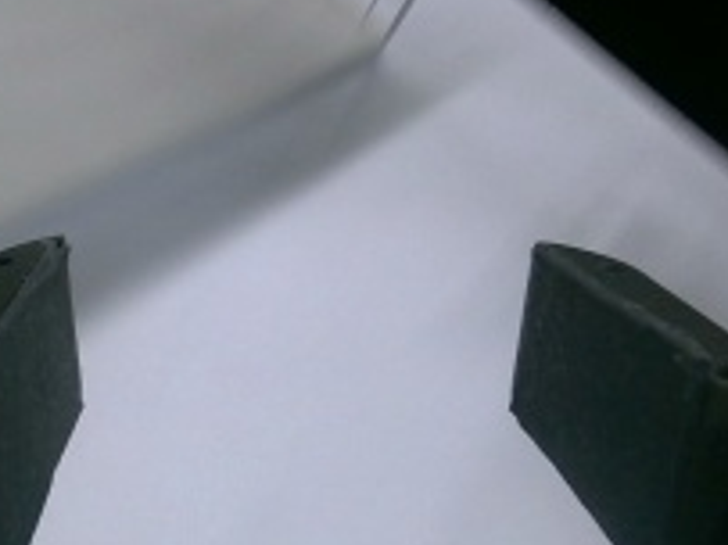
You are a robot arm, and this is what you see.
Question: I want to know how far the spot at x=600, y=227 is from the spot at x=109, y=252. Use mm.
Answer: Approximately 286mm.

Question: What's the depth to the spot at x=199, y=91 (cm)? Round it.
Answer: Approximately 35cm.

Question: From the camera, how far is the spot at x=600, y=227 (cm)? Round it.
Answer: Approximately 46cm.

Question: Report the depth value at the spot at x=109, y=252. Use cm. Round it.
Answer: Approximately 29cm.

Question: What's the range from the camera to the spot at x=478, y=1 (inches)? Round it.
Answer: Approximately 22in.

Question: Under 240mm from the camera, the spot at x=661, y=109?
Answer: No.

